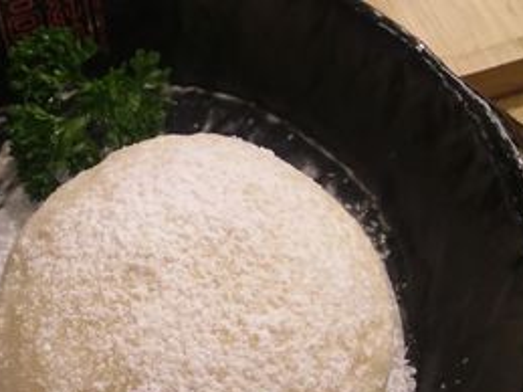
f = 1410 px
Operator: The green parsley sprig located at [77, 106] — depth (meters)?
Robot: 0.346 m
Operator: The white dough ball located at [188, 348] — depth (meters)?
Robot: 0.288 m
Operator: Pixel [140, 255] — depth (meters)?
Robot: 0.297 m
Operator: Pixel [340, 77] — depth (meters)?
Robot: 0.351 m
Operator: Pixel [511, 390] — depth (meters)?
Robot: 0.304 m
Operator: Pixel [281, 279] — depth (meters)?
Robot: 0.296 m
